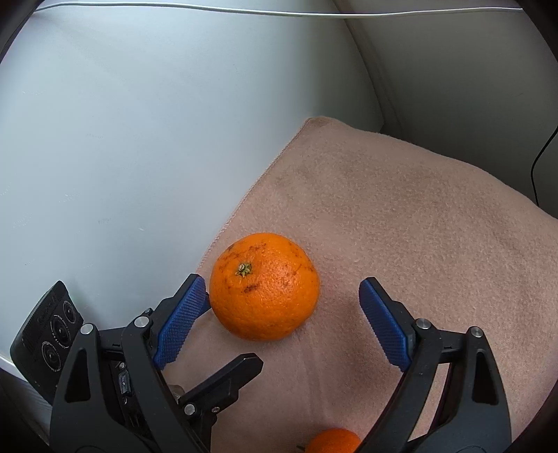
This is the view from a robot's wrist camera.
closer to viewer the surface at (174,215) vs the surface at (183,131)	the surface at (183,131)
closer to viewer the surface at (190,130) vs the surface at (461,241)	the surface at (461,241)
closer to viewer the surface at (266,400) vs the surface at (188,255)	the surface at (266,400)
